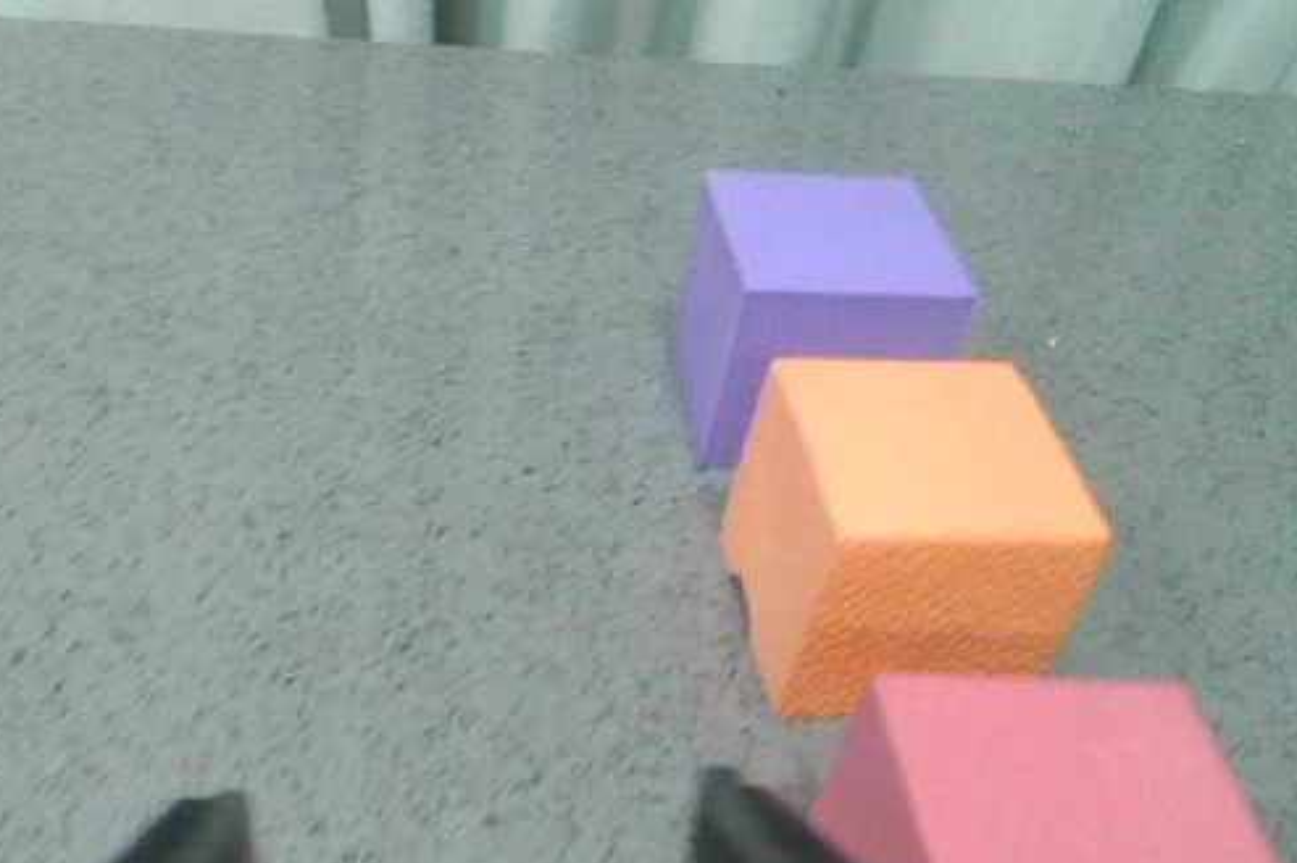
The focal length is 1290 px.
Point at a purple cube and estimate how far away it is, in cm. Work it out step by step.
Pixel: (808, 264)
Edges: (673, 343), (931, 214)
Apparent size = √((931 - 673)² + (343 - 214)²) = 288 px
Physical size ≈ 8.0 cm
Depth = focal length × physical size / apparent size = 1290 × 8.0 / 288 = 35.8 cm
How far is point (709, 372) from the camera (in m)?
0.36
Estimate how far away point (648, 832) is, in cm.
27.9
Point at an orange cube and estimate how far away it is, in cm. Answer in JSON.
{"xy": [914, 519], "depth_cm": 26.8}
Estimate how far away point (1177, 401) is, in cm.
40.5
